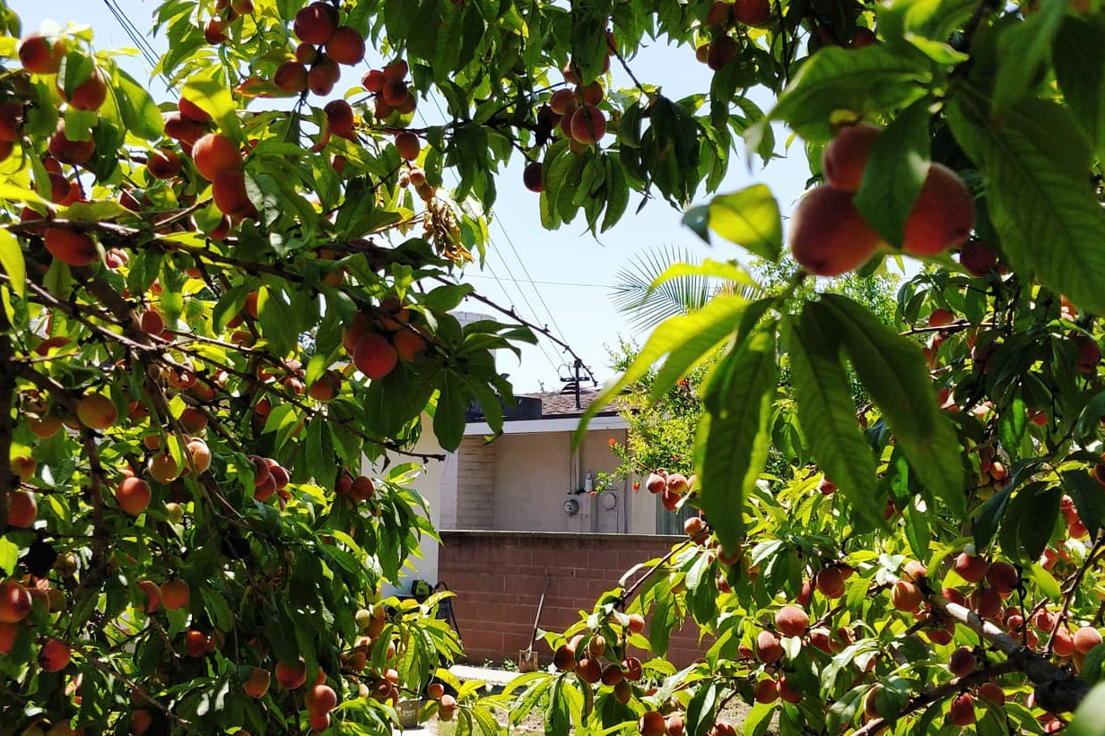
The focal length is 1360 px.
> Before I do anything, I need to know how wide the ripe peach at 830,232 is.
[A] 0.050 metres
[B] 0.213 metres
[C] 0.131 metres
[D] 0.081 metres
A
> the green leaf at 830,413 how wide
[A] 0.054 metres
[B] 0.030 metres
B
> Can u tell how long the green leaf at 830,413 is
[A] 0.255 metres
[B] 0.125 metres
B
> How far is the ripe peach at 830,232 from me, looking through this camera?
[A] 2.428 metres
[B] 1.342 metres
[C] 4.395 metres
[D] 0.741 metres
D
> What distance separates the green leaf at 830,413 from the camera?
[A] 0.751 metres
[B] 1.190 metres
A
